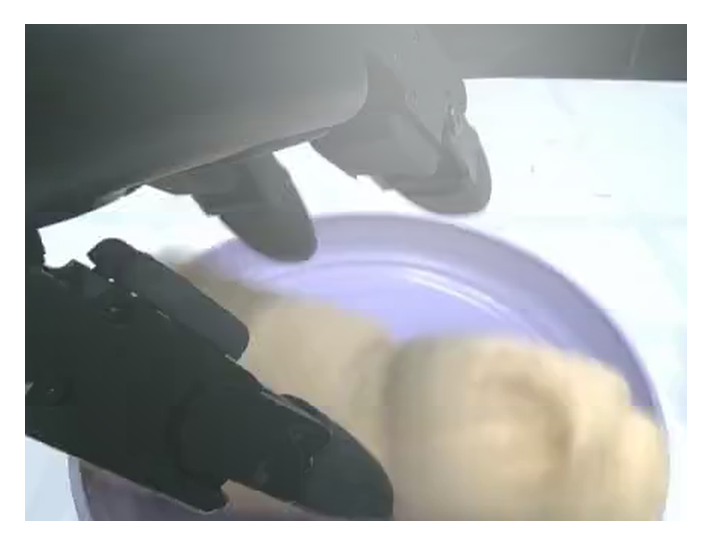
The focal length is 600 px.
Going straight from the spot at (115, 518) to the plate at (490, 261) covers eighteen centimetres.
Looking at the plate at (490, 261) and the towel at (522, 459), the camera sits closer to the towel.
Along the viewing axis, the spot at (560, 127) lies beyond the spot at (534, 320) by seventeen centimetres.
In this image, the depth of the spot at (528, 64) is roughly seventy-four centimetres.
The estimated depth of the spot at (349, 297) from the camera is twenty-seven centimetres.
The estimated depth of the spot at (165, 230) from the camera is thirty-three centimetres.
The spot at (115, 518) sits eighteen centimetres from the camera.
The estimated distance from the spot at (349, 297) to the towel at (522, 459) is thirteen centimetres.
